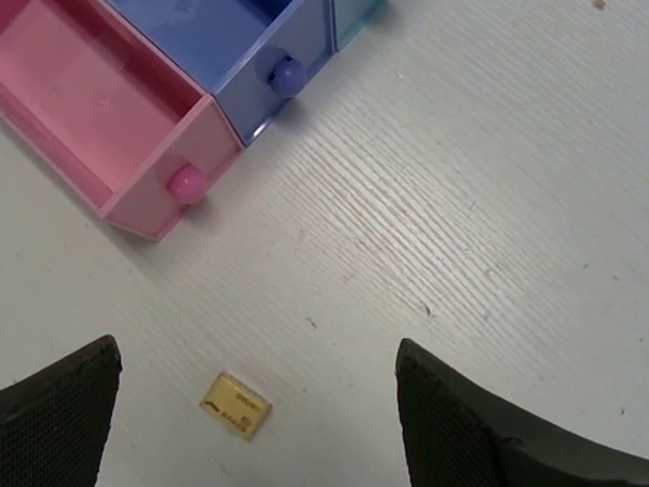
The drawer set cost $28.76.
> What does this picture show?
A gripper's two dark fingers are over a pale, grained surface with a small tan block between them and pink, blue and teal drawers at the upper left.
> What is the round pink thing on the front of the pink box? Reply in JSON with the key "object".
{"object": "knob"}
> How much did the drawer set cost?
$28.76
> Tell me how far into the scene the round knob near [185, 182] sits, measured from the camera.
The camera is 0.283 m from the round knob near [185, 182].
> Along the viewing direction, how far away is the surface at [3, 185]?
I'd estimate 0.334 m.
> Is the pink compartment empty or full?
Empty
